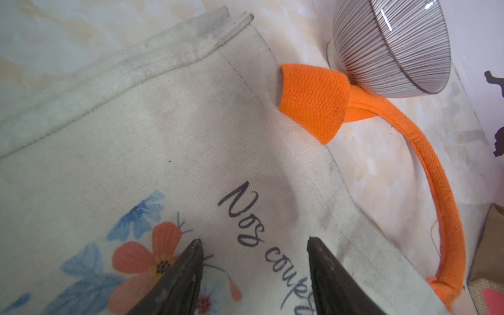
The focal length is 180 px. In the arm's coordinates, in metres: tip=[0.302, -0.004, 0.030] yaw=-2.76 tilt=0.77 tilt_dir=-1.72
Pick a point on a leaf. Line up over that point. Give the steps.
Leaf: pixel (84, 265)
Where the gripper would land: (250, 248)
Gap right in the image: about -0.072 m
Gap up in the image: about 0.002 m
Image right, in the arm's axes = (cos(yaw), sin(yaw)) = (cos(-2.76), sin(-2.76)) = (-0.928, -0.372)
Image up, in the arm's axes = (-sin(yaw), cos(yaw)) = (0.372, -0.928)
Move = gap right * image right + gap up * image up = -0.072 * (-0.928, -0.372) + 0.002 * (0.372, -0.928) = (0.068, 0.025) m
Goal = tip + move = (0.302, -0.004) + (0.068, 0.025) = (0.370, 0.021) m
Length of the move = sqrt(0.068^2 + 0.025^2) = 0.072 m
Lined up already (within 0.02 m)? 0.072 >= 0.02, so no
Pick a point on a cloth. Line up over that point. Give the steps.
Cloth: pixel (155, 153)
Where the gripper would land: (250, 248)
Gap right in the image: about -0.051 m
Gap up in the image: about 0.046 m
Image right, in the arm's axes = (cos(yaw), sin(yaw)) = (cos(-2.76), sin(-2.76)) = (-0.928, -0.372)
Image up, in the arm's axes = (-sin(yaw), cos(yaw)) = (0.372, -0.928)
Move = gap right * image right + gap up * image up = -0.051 * (-0.928, -0.372) + 0.046 * (0.372, -0.928) = (0.064, -0.024) m
Goal = tip + move = (0.302, -0.004) + (0.064, -0.024) = (0.366, -0.028) m
Length of the move = sqrt(0.064^2 + (-0.024)^2) = 0.068 m
Lined up already (within 0.02 m)? 0.068 >= 0.02, so no
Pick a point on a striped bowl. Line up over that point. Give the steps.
Striped bowl: pixel (405, 25)
Where the gripper would land: (250, 248)
Gap right in the image: about 0.140 m
Gap up in the image: about 0.167 m
Image right, in the arm's axes = (cos(yaw), sin(yaw)) = (cos(-2.76), sin(-2.76)) = (-0.928, -0.372)
Image up, in the arm's axes = (-sin(yaw), cos(yaw)) = (0.372, -0.928)
Move = gap right * image right + gap up * image up = 0.140 * (-0.928, -0.372) + 0.167 * (0.372, -0.928) = (-0.068, -0.207) m
Goal = tip + move = (0.302, -0.004) + (-0.068, -0.207) = (0.234, -0.211) m
Length of the move = sqrt((-0.068)^2 + (-0.207)^2) = 0.218 m
Lined up already (within 0.02 m)? 0.218 >= 0.02, so no
